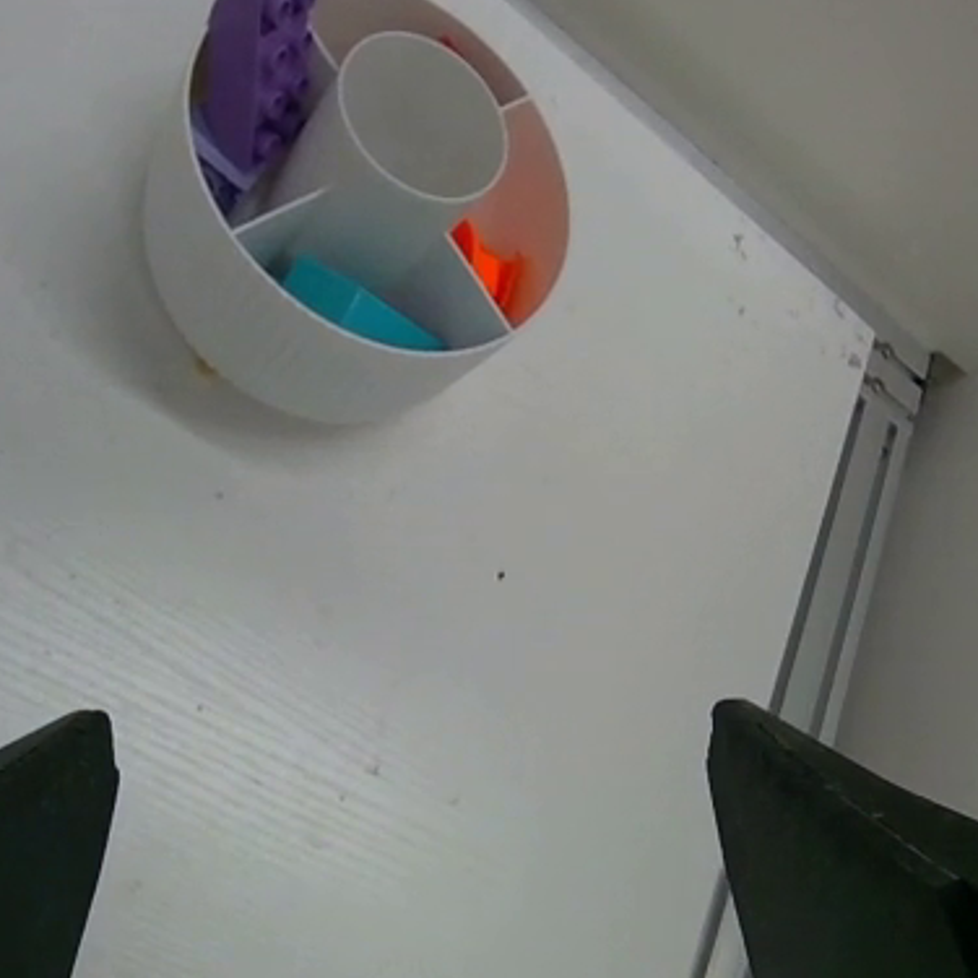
How much do the fingers need to go left or right to get in line with the purple brick at (261, 40)? Tell me briefly.
Answer:
Roughly 5.4 cm to the left.
how far forward must the claw go to be level with the purple brick at (261, 40)
Tell me briefly.
Answer:
26.8 cm along the approach axis.
